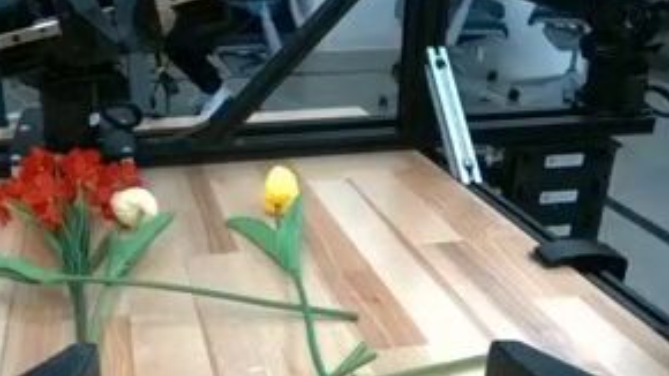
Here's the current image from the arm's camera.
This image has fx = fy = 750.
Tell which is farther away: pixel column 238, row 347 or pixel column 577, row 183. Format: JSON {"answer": "pixel column 577, row 183"}
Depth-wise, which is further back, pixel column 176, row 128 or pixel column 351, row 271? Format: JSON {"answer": "pixel column 176, row 128"}
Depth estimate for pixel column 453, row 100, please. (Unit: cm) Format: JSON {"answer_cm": 76.4}
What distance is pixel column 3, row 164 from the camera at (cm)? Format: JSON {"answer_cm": 70.9}
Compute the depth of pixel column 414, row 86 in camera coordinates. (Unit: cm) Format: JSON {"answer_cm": 80.7}
